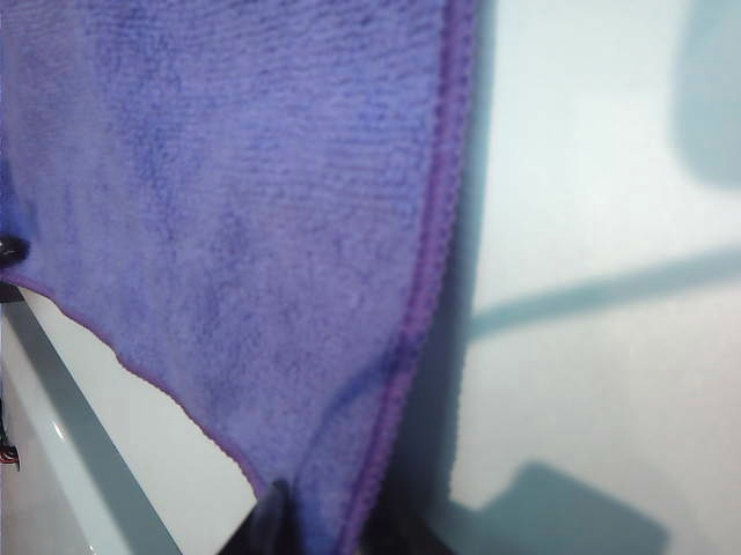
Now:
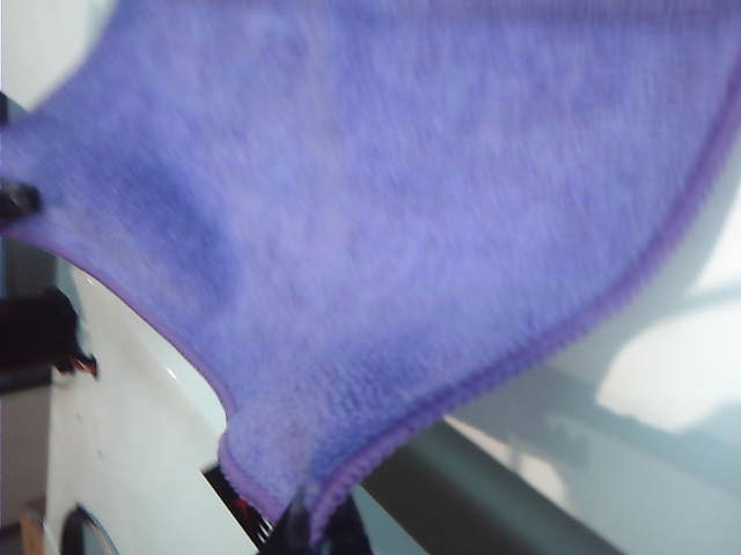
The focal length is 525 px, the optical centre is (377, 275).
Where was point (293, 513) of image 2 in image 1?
on the gripper
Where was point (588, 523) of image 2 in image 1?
out of view
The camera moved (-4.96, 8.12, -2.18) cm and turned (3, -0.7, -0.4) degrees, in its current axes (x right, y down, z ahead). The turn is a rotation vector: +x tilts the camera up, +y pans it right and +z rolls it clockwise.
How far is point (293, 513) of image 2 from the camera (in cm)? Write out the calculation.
In image 1: it moves with the camera, so can't triangulate
Depth ≈ 8.4 cm
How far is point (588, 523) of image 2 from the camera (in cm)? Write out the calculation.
In image 1: out of view, so can't triangulate
Depth ≈ 13.8 cm
